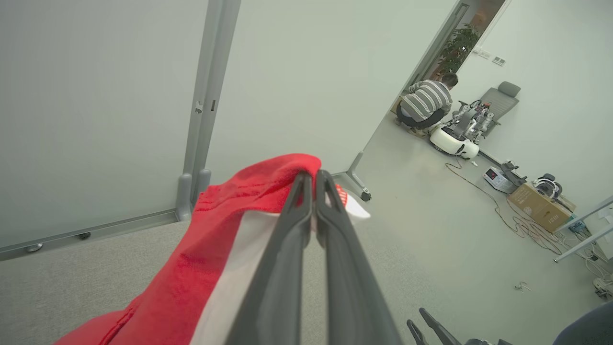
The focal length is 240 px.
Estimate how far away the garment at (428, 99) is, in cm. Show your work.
Actual size ≈ 50.0 cm
Edge pixels: (401, 106), (449, 94)
Size in the image = √((449 − 401)² + (106 − 94)²) = 49 px
Depth = focal length × actual size ÷ size in the image = 240 × 50.0 ÷ 49 = 244.9 cm
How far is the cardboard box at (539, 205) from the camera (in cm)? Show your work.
Actual size ≈ 23.2 cm
Edge pixels: (531, 217), (546, 196)
Size in the image = √((546 − 531)² + (217 − 196)²) = 26 px
Depth = focal length × actual size ÷ size in the image = 240 × 23.2 ÷ 26 = 214.2 cm
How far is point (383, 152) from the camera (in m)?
2.083
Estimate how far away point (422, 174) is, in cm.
200.9
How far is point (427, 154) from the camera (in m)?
2.477
